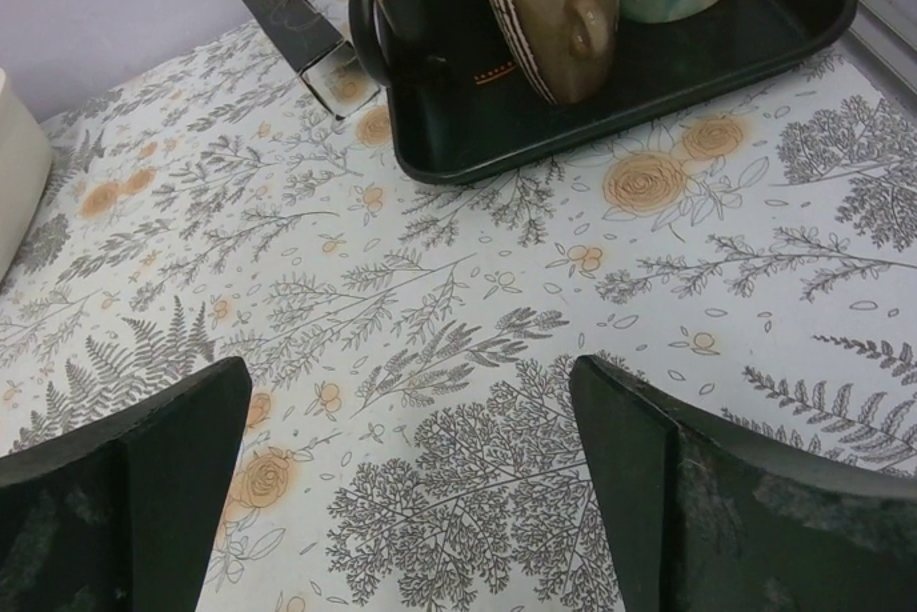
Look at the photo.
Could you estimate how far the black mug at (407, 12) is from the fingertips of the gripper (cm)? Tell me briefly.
Estimated at 27.1 centimetres.
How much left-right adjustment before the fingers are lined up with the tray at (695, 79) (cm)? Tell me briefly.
My estimate is 15.5 centimetres right.
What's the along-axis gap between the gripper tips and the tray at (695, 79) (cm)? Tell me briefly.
It's 21.0 centimetres.
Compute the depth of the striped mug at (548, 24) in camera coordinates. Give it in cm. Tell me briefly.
Its depth is about 28.0 centimetres.
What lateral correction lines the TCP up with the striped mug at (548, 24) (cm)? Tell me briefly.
Looks like 6.7 centimetres right.
